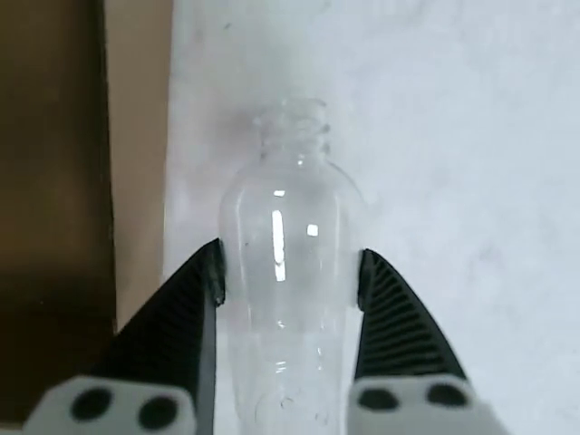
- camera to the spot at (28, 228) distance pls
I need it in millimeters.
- Around 155 mm.
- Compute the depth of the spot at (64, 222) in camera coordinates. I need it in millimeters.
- Around 154 mm.
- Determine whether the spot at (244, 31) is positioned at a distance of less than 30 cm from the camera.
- Yes.
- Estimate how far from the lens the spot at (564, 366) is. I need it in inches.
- Around 6.8 in.
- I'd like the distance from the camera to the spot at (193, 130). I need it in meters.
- Around 0.136 m.
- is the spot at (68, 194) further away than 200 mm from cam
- No.
